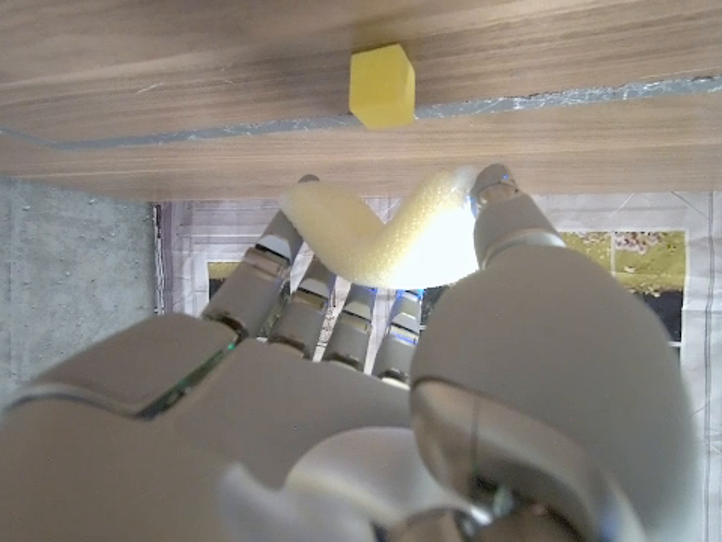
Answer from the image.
Distance to pixel 68,291 exceeds distance to pixel 721,243 by how much? -> 15.6 cm
Distance to the desk located at 190,59 exceeds distance to pixel 515,36 by how much? -> 3.2 cm
Distance to pixel 695,199 exceeds distance to pixel 665,59 by how much? -> 21.9 cm
how about the small block located at 381,85, is it farther than 7 cm from the camera
Yes or no? -> yes
Can you tell how far pixel 18,360 is from the camera? -> 46.9 cm
